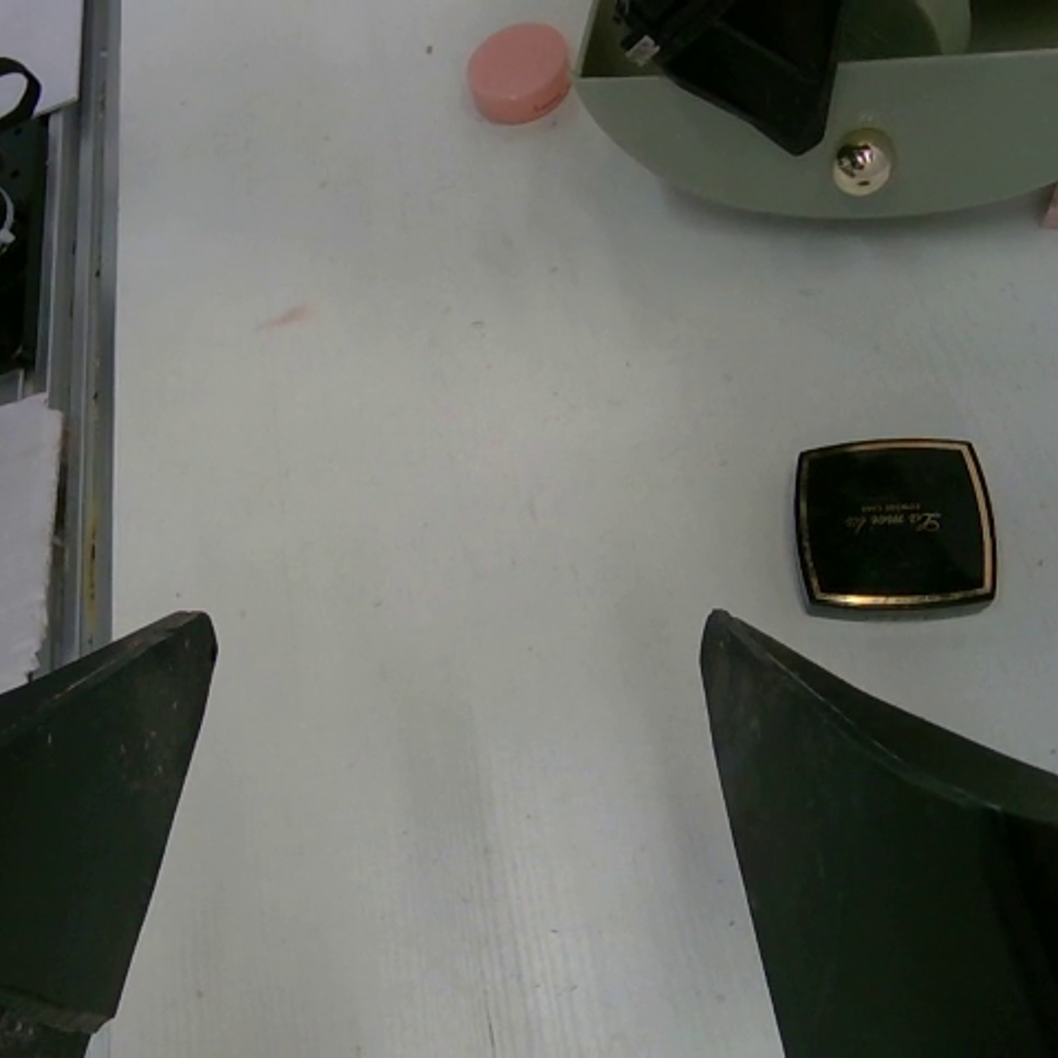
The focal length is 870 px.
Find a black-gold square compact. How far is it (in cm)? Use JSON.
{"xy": [895, 530], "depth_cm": 31.1}
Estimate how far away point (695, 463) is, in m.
0.361
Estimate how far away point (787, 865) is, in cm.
11.1
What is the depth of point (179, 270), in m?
0.488
